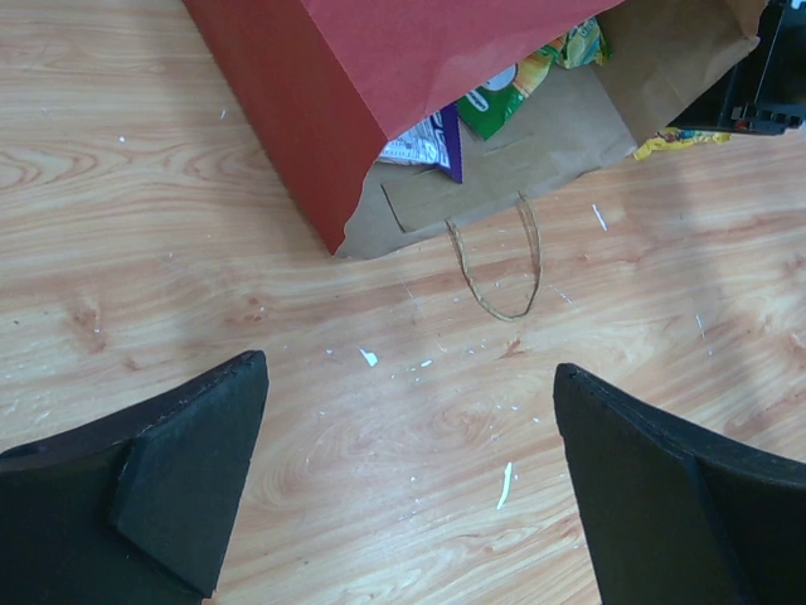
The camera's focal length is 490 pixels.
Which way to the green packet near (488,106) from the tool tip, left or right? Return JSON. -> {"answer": "right"}
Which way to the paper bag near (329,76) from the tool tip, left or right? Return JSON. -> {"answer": "left"}
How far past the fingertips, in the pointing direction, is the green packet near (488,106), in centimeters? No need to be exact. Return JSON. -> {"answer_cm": 30}
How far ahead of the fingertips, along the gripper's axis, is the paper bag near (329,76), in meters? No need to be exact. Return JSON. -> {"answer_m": 0.13}
